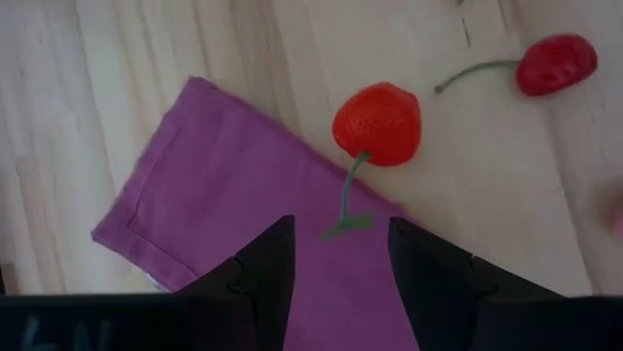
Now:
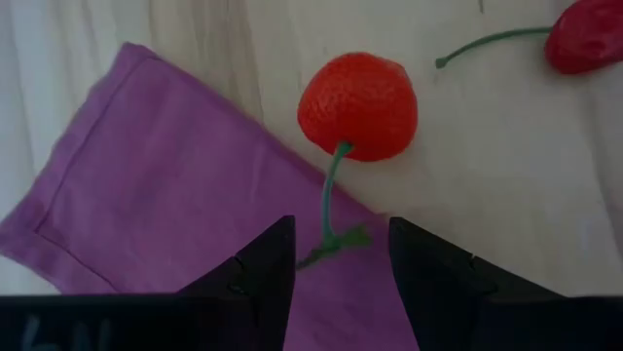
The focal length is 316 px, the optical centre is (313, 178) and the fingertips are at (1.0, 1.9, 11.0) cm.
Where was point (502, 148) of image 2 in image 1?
[488, 152]
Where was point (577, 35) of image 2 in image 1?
[536, 69]
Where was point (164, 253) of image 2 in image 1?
[227, 241]
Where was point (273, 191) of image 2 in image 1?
[311, 189]
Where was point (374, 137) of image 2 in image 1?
[391, 148]
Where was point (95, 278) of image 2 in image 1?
[174, 262]
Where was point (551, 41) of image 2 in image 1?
[519, 72]
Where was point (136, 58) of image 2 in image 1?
[199, 90]
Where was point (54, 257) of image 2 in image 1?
[142, 247]
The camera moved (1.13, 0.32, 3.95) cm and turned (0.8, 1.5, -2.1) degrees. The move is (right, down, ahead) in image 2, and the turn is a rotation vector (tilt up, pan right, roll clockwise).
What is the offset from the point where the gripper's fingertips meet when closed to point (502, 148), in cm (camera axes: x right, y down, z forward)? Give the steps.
Same point in image 1: (488, 152)
Lens distortion: small
With the camera's turn undone = (488, 152) rotated by (-0.8, -1.5, 2.1) degrees = (478, 163)
Shift in x = 478 − 502 = -24 px
Pixels from centre = 478 − 313 = 165 px
Depth = (focal length × move right − pixels from centre × move ahead) ÷ shift = (316 × 1.13 − 165 × 3.95) ÷ (-24) = (357.08 − 651.75) ÷ (-24) = -294.67 ÷ (-24) = 12.3 cm
Right of the camera = (x − centre x) × depth ÷ focal length = (502 − 313) × 12.3 ÷ 316 = 7.4 cm
Down from the camera = (y − centre y) × depth ÷ focal length = (148 − 178) × 12.3 ÷ 316 = -1.2 cm
From the fingertips = (right, down, depth) − fingertips = (7.4, -1.2, 12.3) − (1.0, 1.9, 11.0) = (6.4, -3.1, 1.3) cm
Would the fingertips close on that exact spot? no
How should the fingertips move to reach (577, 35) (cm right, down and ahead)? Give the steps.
Same point in image 1: (536, 69)
Lens distortion: small
With the camera's turn undone = (536, 69) rotated by (-0.8, -1.5, 2.1) degrees = (527, 84)
Shift in x = 527 − 577 = -50 px
Pixels from centre = 527 − 313 = 214 px
Depth = (focal length × move right − pixels from centre × move ahead) ÷ shift = (316 × 1.13 − 214 × 3.95) ÷ (-50) = (357.08 − 845.3) ÷ (-50) = -488.22 ÷ (-50) = 9.8 cm
Right of the camera ≈ 8.3 cm
Down from the camera ≈ -4.5 cm
From the fingertips = (right, down, depth) − fingertips = (8.3, -4.5, 9.8) − (1.0, 1.9, 11.0) = (7.3, -6.4, -1.2) cm
Would the fingertips close on that exact spot? no
